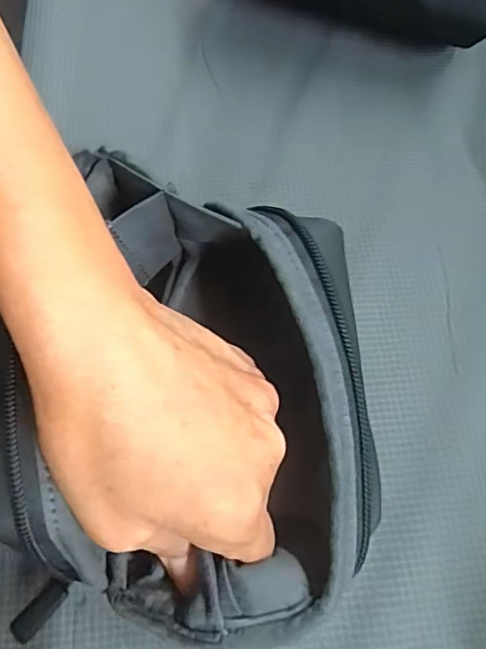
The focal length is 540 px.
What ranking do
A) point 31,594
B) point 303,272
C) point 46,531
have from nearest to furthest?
1. point 46,531
2. point 303,272
3. point 31,594

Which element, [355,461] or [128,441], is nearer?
[128,441]

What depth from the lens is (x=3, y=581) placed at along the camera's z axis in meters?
0.234

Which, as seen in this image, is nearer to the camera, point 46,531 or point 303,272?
point 46,531

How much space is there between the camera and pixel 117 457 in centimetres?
15.5

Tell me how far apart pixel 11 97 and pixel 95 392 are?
0.318ft

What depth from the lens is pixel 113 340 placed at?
6.17 inches

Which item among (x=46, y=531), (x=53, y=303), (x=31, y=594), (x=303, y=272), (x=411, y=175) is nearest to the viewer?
(x=53, y=303)

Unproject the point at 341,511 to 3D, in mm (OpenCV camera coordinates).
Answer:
(30, 57, 180)

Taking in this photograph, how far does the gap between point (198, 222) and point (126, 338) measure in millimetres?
79

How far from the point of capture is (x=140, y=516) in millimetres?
159

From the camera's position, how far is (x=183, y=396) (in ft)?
0.536

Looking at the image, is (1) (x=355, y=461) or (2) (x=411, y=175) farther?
(2) (x=411, y=175)

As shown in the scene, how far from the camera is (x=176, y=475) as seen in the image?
157mm

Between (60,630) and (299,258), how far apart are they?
0.180 metres

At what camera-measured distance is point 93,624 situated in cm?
23.4

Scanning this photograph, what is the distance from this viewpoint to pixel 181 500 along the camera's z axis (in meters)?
0.157

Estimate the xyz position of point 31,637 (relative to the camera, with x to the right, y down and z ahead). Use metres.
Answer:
(-0.087, 0.126, 0.228)

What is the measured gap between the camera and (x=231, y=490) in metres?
0.162

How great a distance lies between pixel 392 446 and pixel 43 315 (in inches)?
7.34

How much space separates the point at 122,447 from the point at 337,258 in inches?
4.16

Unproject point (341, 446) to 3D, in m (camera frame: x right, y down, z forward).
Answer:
(0.030, 0.038, 0.181)

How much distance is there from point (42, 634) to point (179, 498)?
124 millimetres
